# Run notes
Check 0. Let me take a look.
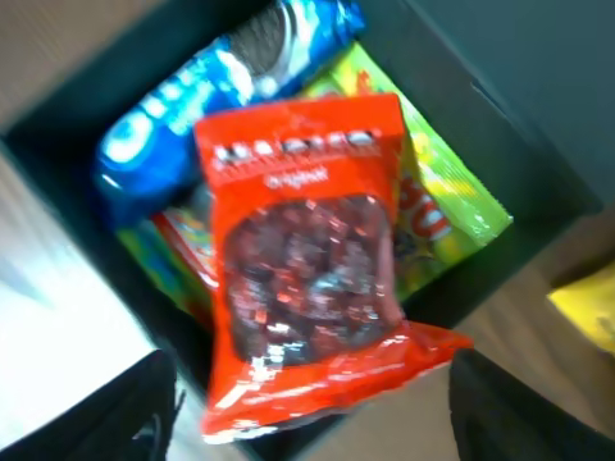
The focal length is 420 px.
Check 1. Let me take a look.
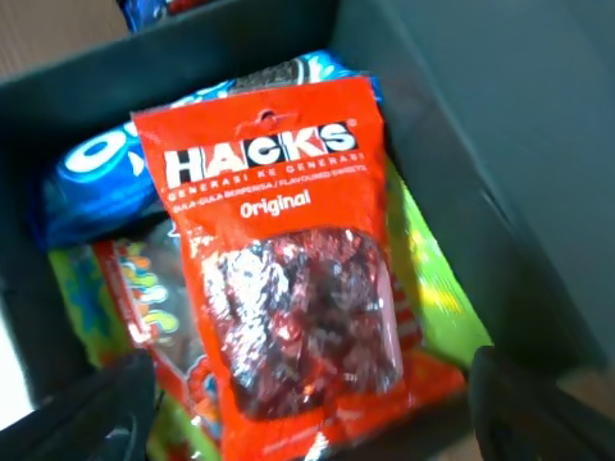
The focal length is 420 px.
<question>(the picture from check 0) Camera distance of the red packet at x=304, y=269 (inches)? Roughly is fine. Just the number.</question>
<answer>6</answer>
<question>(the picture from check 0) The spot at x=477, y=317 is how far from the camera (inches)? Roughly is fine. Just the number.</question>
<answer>10</answer>
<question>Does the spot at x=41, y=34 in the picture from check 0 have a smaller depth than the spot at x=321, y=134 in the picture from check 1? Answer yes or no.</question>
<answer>no</answer>
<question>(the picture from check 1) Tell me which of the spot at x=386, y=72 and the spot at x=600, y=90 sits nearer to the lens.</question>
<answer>spot at x=386, y=72</answer>
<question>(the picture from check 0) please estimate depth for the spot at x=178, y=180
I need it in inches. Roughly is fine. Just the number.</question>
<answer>9</answer>
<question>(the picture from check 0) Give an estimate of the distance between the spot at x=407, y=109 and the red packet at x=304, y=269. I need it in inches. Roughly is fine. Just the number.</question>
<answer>5</answer>
